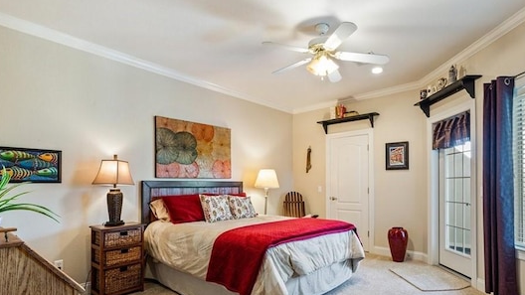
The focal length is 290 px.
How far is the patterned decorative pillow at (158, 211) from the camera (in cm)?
366.4
